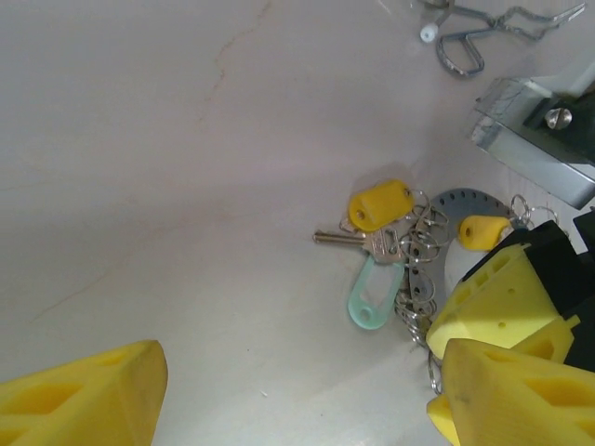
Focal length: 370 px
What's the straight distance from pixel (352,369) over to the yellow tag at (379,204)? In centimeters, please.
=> I'd say 8.7 cm.
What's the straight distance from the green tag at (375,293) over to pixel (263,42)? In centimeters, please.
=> I'd say 15.4 cm.
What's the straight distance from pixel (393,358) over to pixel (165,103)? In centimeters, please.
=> I'd say 16.9 cm.
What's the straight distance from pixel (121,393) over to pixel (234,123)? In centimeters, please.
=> I'd say 14.1 cm.
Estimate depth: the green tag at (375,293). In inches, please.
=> Estimated at 7.6 in.
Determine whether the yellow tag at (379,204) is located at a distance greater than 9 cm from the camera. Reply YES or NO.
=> YES
